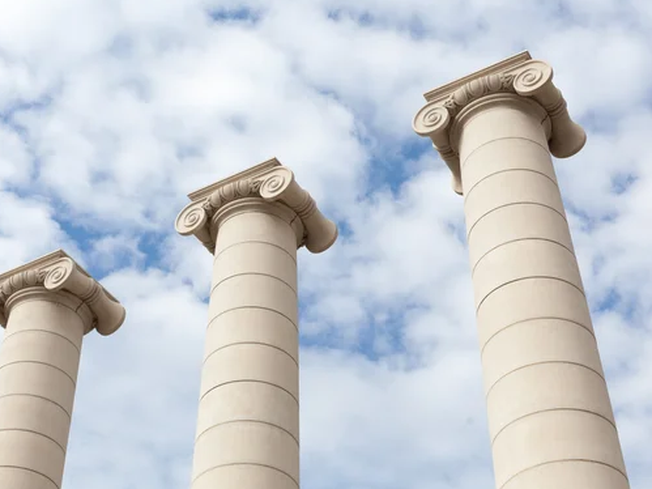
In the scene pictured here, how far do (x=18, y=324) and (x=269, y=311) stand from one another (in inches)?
819

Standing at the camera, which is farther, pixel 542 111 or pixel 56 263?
pixel 56 263

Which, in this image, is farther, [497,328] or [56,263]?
[56,263]

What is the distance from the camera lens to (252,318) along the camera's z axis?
56.7 meters

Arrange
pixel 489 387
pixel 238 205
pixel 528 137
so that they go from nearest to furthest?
pixel 489 387, pixel 528 137, pixel 238 205

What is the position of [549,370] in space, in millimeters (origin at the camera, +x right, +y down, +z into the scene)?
(8883, 5013, 41544)

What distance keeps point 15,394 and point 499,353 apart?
34709 mm

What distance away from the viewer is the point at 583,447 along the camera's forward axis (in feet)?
128

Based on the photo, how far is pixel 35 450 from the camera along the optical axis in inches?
2491

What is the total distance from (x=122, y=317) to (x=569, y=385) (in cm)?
4102

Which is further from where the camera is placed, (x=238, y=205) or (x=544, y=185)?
(x=238, y=205)

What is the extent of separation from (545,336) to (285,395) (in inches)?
664

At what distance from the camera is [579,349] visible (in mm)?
42551

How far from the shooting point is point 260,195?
205ft

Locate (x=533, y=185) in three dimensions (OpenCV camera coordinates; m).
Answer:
(9.71, -2.78, 48.84)

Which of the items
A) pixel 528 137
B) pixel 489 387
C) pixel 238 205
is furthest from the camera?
pixel 238 205

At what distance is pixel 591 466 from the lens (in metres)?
38.6

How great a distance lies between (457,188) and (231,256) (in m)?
13.6

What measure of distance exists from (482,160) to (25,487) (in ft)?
108

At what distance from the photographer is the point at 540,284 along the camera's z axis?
44540mm

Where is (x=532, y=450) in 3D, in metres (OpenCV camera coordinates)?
(7.83, 7.81, 39.66)

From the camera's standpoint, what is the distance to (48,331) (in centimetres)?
6888

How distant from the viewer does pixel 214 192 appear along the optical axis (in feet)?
210
